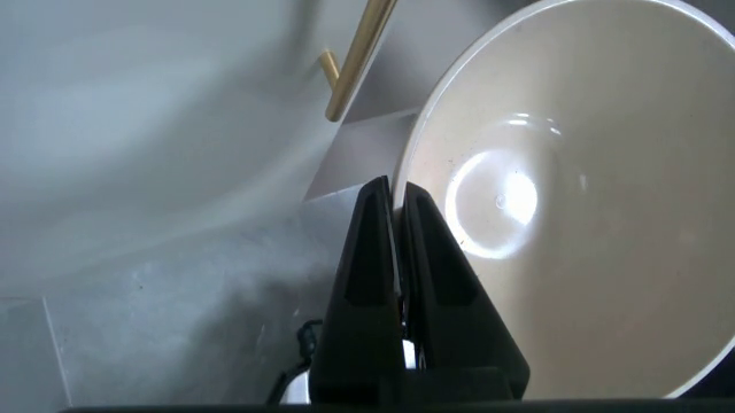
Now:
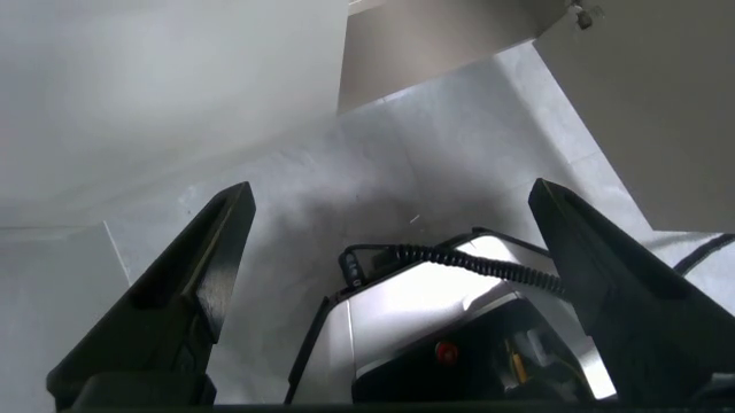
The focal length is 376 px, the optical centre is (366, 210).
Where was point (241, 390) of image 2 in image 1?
out of view
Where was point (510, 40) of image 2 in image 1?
hidden
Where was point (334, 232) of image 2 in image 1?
[286, 310]
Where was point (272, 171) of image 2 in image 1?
[231, 250]
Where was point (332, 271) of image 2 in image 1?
[285, 347]
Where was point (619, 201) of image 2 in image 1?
hidden
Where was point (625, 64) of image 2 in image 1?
hidden
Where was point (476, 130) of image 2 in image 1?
hidden
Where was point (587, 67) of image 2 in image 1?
hidden
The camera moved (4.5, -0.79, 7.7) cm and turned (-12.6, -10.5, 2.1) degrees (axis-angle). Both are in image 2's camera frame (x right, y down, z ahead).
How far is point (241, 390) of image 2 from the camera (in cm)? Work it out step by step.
Match in image 1: out of view, so can't triangulate
Depth ≈ 69.6 cm
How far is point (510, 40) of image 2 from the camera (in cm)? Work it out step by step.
Match in image 1: hidden, so can't triangulate
Depth ≈ 61.1 cm
